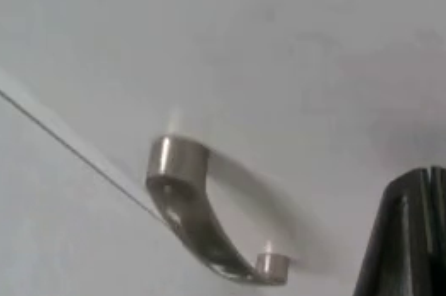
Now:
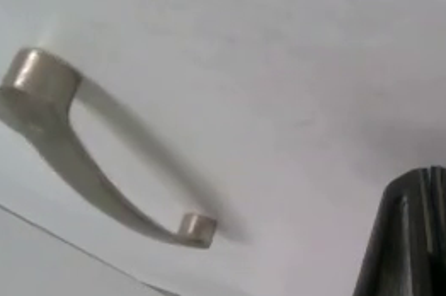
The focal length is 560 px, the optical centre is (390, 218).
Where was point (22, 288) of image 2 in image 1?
[63, 241]
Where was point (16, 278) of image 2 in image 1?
[57, 231]
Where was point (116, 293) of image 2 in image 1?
[152, 252]
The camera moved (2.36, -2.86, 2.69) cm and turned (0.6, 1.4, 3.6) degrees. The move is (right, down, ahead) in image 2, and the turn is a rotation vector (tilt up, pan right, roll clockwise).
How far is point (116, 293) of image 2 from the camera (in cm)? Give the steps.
In image 1: (152, 252)
Lens distortion: small
With the camera's turn undone = (152, 252) rotated by (-0.6, -1.4, -3.6) degrees = (138, 274)
Parallax in x = 138 - 116 = 22 px
Pixels from centre = 138 - 390 = -252 px
Depth = (focal length · move right - pixels from centre · move ahead) / parallax = (560 · 2.36 - (-252) · 2.69) / 22 = (1321.6 - (-677.88)) / 22 = 1999.48 / 22 = 90.9 cm
